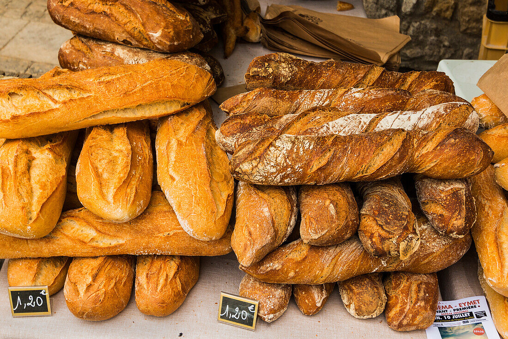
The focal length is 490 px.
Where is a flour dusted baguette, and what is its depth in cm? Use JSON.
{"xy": [335, 75], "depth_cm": 101.2}
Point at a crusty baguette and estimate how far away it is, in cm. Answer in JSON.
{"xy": [359, 156], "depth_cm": 81.5}
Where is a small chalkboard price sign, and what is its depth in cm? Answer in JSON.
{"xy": [29, 301], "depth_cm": 91.1}
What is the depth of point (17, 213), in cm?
84.0
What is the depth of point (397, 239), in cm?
78.2
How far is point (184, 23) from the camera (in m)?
1.10
